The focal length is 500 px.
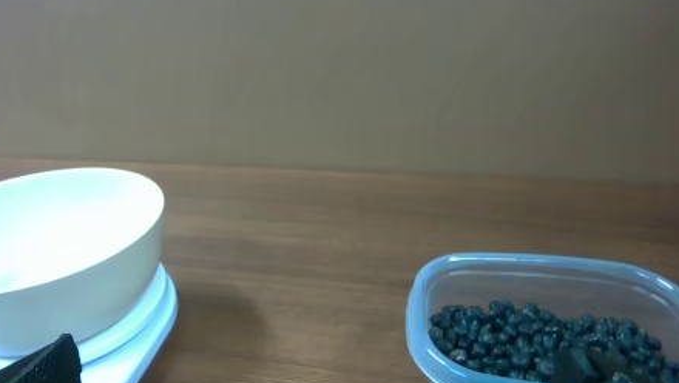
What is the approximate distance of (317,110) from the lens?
61.4 cm

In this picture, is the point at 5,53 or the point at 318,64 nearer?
the point at 318,64

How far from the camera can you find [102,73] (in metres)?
0.63

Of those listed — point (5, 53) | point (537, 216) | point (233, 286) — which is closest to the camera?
point (233, 286)

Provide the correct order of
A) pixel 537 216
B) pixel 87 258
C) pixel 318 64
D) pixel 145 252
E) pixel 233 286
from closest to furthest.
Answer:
pixel 145 252 < pixel 87 258 < pixel 233 286 < pixel 537 216 < pixel 318 64

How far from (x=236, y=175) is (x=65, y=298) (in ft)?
1.21

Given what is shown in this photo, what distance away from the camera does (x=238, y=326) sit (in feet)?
1.25

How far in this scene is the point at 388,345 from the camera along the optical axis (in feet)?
1.19

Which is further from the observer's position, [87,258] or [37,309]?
[87,258]

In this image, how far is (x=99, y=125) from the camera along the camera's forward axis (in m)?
0.67

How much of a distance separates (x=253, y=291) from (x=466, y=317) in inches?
7.29

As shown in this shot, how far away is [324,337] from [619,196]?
0.39m

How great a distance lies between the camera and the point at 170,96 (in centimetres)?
63.3

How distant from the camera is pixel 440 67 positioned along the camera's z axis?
56.9 cm

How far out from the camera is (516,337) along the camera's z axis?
0.29 meters

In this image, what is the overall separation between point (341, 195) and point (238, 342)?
249 mm

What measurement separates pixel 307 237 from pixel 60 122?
0.42 metres

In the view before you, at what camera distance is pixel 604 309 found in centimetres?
32.5

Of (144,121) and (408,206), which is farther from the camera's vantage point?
(144,121)

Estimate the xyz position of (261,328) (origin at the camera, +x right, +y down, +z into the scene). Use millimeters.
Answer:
(-60, 104, 381)

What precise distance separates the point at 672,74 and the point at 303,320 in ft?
1.53

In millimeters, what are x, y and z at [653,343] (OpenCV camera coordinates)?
(184, 89, 299)

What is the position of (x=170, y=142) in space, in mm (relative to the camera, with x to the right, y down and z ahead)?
(-227, -65, 663)
